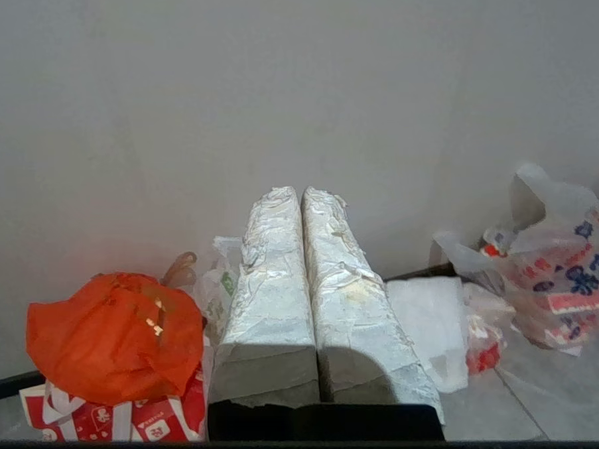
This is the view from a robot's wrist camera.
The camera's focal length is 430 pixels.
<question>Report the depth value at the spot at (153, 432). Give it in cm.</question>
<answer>63.3</answer>
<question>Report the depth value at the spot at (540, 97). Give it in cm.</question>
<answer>78.6</answer>
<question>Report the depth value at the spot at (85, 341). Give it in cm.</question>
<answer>54.3</answer>
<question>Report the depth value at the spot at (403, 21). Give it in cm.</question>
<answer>61.0</answer>
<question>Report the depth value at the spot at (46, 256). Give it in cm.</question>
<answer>63.5</answer>
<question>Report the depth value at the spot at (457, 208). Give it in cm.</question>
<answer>90.1</answer>
